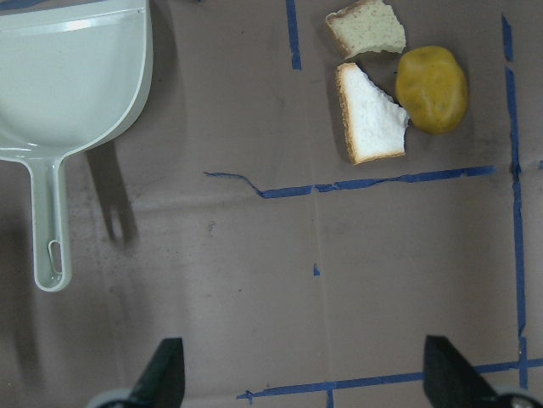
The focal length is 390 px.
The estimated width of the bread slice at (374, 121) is 0.061 meters.
